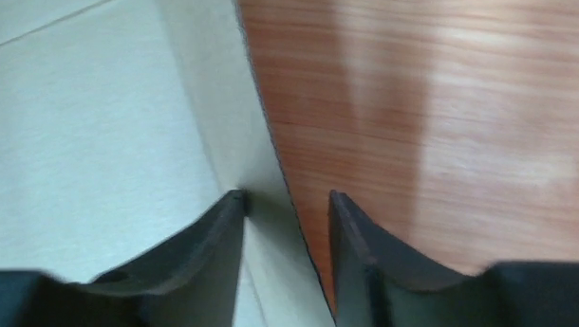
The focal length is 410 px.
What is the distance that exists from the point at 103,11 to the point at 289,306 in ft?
0.491

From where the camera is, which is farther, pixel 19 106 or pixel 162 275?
pixel 19 106

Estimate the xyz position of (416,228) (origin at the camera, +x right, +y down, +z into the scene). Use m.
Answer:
(0.050, 0.026, 0.161)

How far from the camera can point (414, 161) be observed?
15.5cm

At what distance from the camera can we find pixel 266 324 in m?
0.185

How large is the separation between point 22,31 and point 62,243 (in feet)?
0.336

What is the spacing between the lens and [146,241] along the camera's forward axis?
0.624 feet

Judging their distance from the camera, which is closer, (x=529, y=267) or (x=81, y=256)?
(x=529, y=267)

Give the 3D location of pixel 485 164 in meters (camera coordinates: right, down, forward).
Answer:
(0.072, 0.000, 0.149)

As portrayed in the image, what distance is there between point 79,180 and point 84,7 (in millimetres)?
79

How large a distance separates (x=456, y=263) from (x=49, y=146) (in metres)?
0.189

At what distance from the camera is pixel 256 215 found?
0.558 feet

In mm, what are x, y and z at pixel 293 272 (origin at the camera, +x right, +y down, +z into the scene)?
(2, 46, 172)

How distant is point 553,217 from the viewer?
148 mm

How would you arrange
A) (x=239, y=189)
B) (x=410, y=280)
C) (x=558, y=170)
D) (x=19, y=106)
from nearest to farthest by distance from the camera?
(x=410, y=280) → (x=558, y=170) → (x=239, y=189) → (x=19, y=106)

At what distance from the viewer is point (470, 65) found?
0.142m

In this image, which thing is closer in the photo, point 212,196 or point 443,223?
point 443,223

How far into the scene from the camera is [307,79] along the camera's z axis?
15.8 cm

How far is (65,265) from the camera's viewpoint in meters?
0.205

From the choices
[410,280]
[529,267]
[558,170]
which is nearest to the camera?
[529,267]

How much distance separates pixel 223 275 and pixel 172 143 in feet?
0.293

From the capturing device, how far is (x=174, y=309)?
0.205ft

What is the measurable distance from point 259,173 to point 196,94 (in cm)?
4.2
